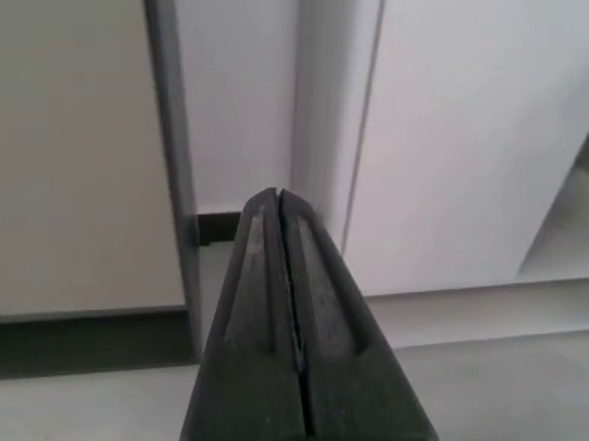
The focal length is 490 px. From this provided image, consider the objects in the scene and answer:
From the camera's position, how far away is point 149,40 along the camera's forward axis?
43.1cm

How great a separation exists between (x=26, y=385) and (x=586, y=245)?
35.00 inches

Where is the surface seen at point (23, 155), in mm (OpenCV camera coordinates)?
(-280, -67, 474)

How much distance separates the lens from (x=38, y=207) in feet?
1.694

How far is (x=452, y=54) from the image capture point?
499 millimetres

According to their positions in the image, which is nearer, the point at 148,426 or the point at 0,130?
the point at 0,130

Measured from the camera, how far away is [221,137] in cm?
83.7

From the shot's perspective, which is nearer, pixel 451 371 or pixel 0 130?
pixel 0 130

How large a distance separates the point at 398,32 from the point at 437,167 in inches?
6.87

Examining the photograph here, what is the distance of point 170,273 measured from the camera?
61.5cm

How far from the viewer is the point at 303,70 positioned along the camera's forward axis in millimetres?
714

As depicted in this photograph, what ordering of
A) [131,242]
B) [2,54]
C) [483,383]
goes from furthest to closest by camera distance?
[483,383] → [131,242] → [2,54]

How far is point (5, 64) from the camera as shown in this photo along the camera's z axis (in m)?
0.418

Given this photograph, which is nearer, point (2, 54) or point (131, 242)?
point (2, 54)

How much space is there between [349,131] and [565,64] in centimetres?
22.5

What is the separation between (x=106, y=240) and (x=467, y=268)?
48.8 centimetres

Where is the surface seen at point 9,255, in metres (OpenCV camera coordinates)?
(-0.342, 0.042, 0.549)

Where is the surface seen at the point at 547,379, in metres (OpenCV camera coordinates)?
(0.390, 0.248, 0.797)

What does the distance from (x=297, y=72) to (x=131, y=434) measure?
1.955ft

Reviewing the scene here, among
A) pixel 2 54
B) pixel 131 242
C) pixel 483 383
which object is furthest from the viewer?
pixel 483 383

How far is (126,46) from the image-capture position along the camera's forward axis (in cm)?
43.0

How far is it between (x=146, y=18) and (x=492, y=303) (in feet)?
2.328

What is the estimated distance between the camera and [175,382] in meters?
0.730
